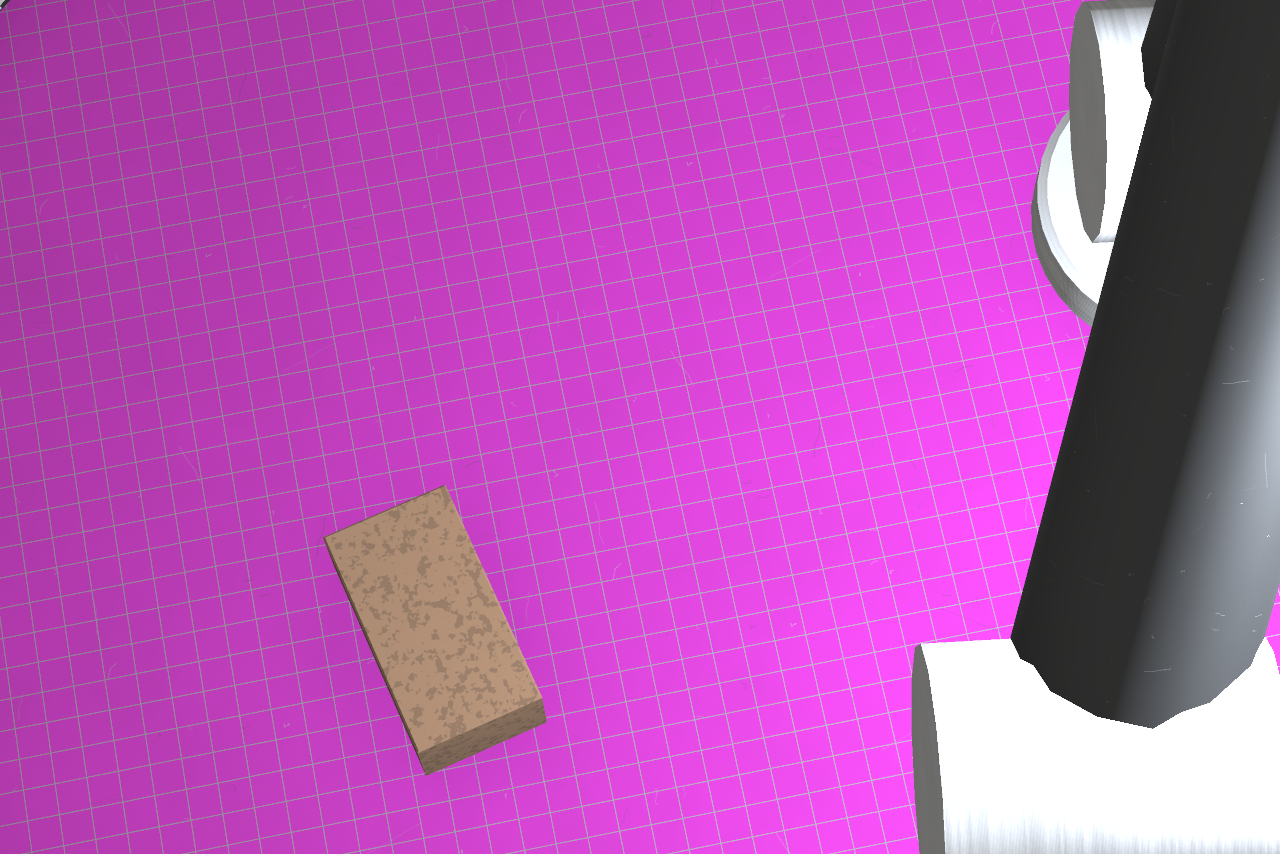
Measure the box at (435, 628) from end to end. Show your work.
True size ≈ 11.0 cm
Edge pixels: (384, 511), (488, 747)
Size in the image = sqrt((488 - 384)^2 + (747 - 511)^2) = 258 px
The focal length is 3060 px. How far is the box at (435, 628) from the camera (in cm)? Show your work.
Distance from the camera = focal length * true size / size in the image = 3060 * 11.0 / 258 = 130.5 cm
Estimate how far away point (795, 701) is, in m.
1.320
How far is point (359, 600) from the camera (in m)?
1.292
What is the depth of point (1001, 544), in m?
1.342
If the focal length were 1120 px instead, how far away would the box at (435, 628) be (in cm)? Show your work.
Distance from the camera = focal length * true size / size in the image = 1120 * 11.0 / 258 = 47.8 cm
